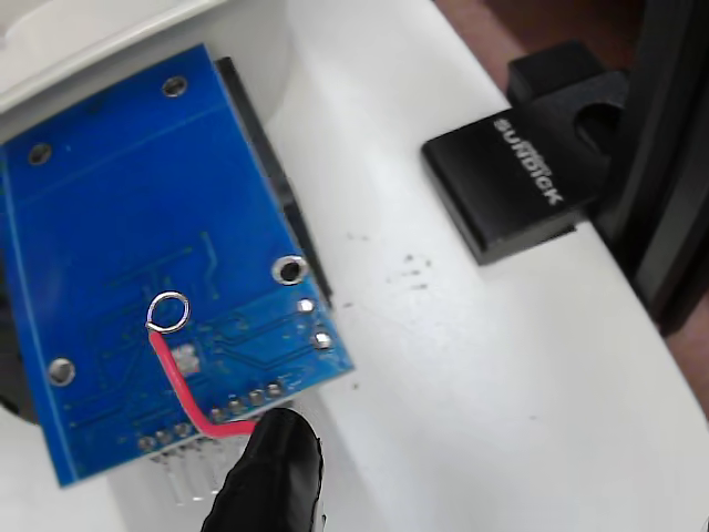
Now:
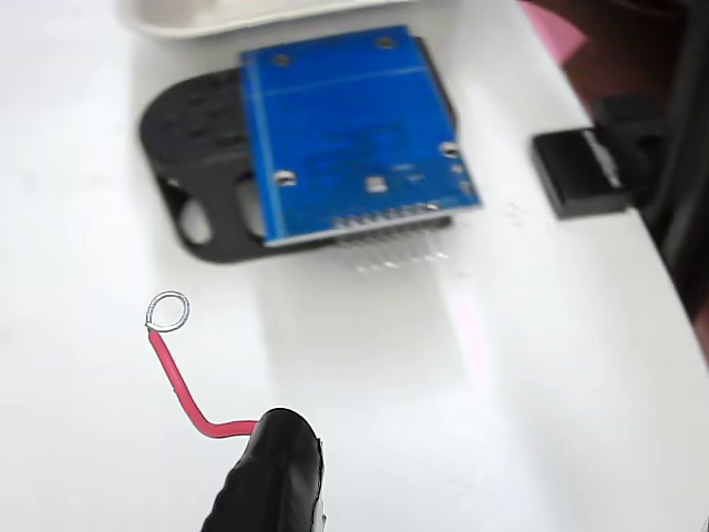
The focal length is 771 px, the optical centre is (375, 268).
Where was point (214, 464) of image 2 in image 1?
out of view
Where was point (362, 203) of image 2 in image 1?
[170, 399]
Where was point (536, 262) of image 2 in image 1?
[459, 341]
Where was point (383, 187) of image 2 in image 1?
[197, 363]
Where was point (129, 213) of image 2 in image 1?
out of view
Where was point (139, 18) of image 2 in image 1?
out of view
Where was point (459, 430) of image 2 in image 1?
out of view
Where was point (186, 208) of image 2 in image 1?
out of view
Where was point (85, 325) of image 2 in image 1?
out of view
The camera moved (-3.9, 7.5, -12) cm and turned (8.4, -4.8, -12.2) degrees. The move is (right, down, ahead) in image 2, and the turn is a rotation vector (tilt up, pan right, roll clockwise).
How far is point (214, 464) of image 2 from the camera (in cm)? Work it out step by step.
Match in image 1: out of view, so can't triangulate
Depth by eye: about 31.9 cm
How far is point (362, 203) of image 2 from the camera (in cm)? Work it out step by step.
Match in image 1: (170, 399)
Lens distortion: too large to triangulate
Depth by eye: about 30.0 cm
